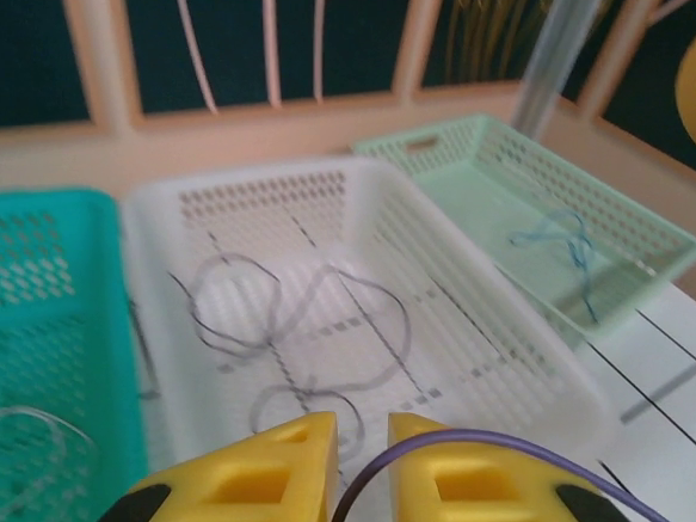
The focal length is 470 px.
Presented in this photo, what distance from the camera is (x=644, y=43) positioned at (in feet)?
1.971

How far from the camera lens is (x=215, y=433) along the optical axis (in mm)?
353

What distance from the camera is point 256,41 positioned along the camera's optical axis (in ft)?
1.569

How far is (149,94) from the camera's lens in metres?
0.461

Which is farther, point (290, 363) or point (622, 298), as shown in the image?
point (622, 298)

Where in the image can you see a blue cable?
[580,258]

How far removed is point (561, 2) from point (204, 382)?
26.35 inches

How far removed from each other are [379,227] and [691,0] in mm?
464

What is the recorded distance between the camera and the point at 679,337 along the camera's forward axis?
1.680ft

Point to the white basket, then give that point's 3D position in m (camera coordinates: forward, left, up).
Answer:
(251, 180), at (0.446, 0.091, 0.075)

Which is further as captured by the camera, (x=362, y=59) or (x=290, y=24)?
(x=362, y=59)

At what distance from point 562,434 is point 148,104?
0.460 meters

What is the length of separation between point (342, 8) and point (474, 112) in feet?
0.963

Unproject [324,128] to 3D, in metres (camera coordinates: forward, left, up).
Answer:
(0.591, 0.030, 0.166)

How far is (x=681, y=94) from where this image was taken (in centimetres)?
57.9

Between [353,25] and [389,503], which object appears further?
[353,25]

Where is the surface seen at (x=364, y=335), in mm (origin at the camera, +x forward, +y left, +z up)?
(447, -16, -70)

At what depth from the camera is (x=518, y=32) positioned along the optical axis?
653 mm

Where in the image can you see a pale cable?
(20, 411)

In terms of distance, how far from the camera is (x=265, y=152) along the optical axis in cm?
56.9
